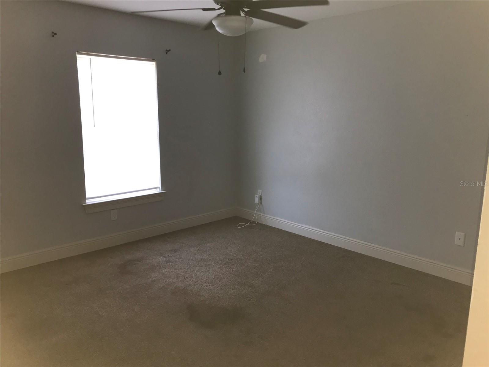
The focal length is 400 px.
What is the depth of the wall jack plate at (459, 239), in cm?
349.5
